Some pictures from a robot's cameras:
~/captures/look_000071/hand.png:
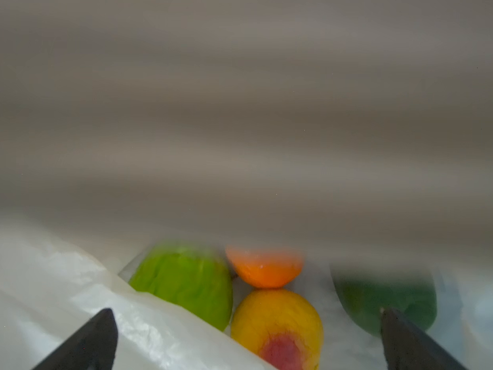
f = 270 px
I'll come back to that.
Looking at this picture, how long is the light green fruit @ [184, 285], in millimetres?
79 mm
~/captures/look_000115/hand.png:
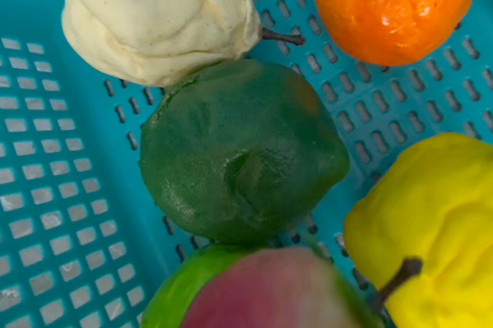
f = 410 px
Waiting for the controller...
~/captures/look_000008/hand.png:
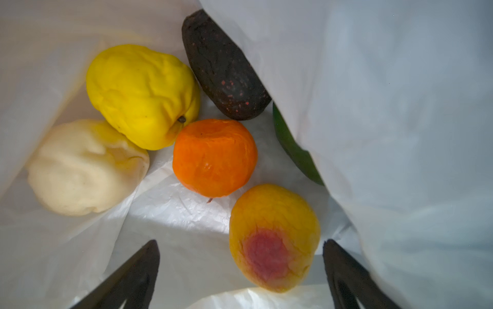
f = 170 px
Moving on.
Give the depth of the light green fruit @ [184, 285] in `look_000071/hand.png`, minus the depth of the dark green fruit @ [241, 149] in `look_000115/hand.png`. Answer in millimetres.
74 mm
